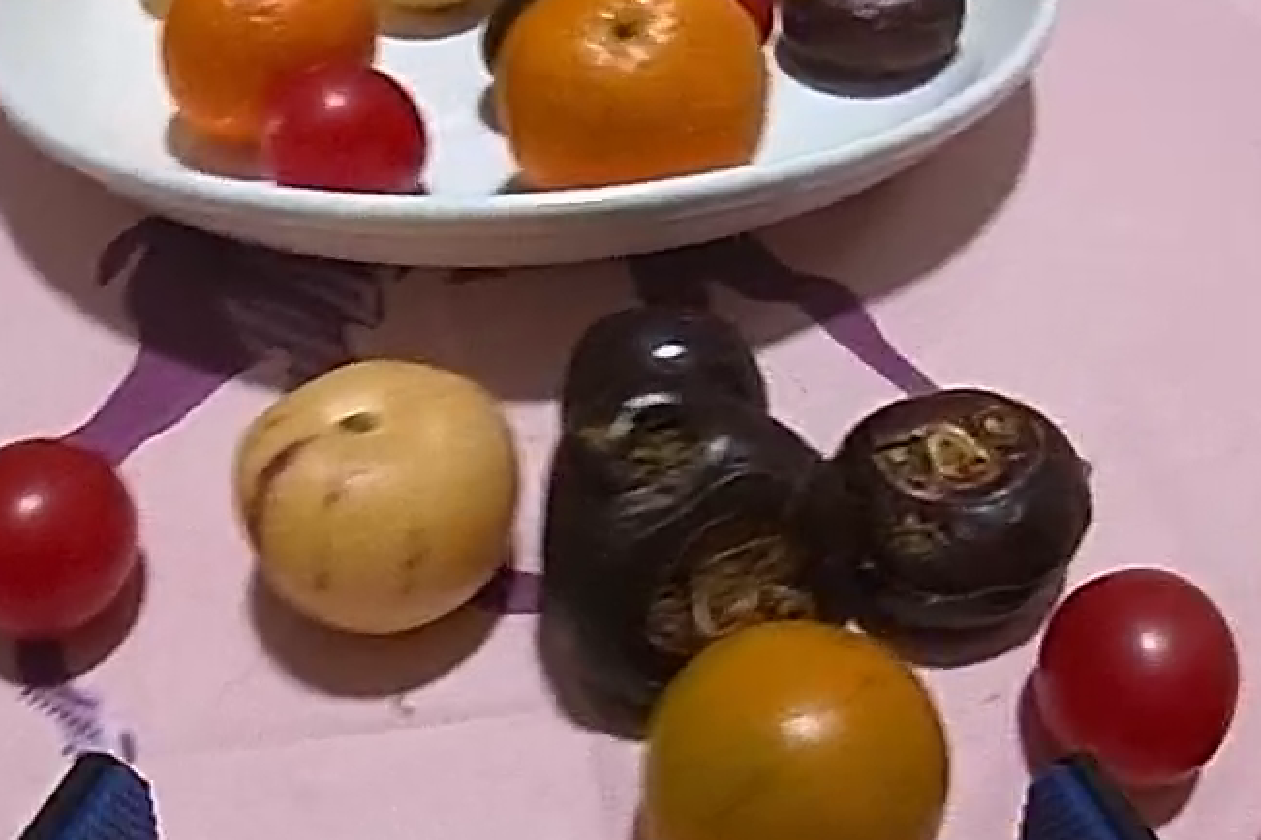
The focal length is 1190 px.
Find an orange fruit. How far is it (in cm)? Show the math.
Pixel: (628, 72)
Edge pixels: (497, 84), (763, 58)
Span in pixels = √((763 - 497)² + (84 - 58)²) = 267 px
Real span ≈ 4.5 cm
Distance = focal length × real span / span in pixels = 1190 × 4.5 / 267 = 20.1 cm
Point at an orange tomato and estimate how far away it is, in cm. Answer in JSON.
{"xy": [252, 12], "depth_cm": 21.5}
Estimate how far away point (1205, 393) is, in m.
0.204
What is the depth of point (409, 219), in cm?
18.2
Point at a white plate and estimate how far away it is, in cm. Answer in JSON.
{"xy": [70, 55], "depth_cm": 25.1}
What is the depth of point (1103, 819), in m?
0.098
